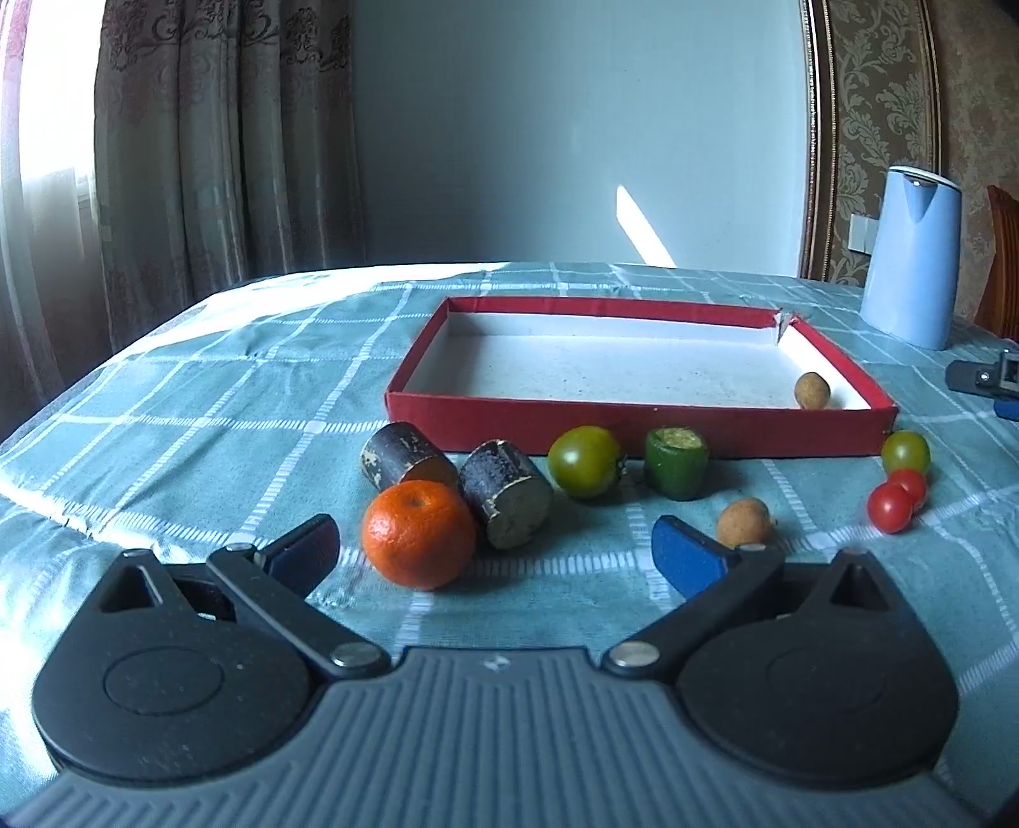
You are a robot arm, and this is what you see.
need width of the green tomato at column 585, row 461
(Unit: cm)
3.3 centimeters
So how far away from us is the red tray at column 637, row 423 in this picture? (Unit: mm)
229 millimeters
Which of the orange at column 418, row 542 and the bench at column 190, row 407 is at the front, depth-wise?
the orange
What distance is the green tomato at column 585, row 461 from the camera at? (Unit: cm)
20.8 centimeters
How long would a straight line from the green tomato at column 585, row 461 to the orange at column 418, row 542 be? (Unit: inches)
3.4 inches
